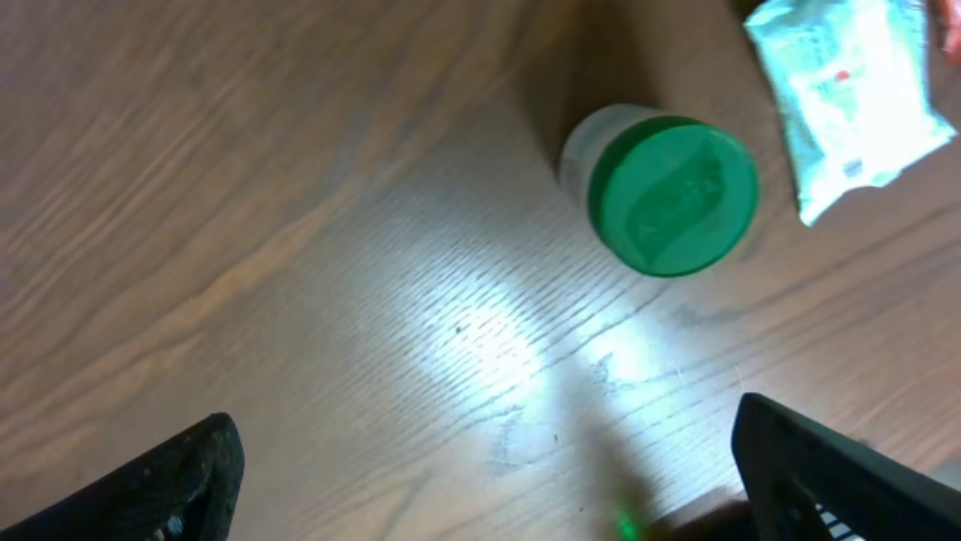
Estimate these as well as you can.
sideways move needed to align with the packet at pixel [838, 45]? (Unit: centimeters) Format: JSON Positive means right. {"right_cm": 17.3}
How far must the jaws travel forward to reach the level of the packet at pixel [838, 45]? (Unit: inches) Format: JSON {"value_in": 7.3}
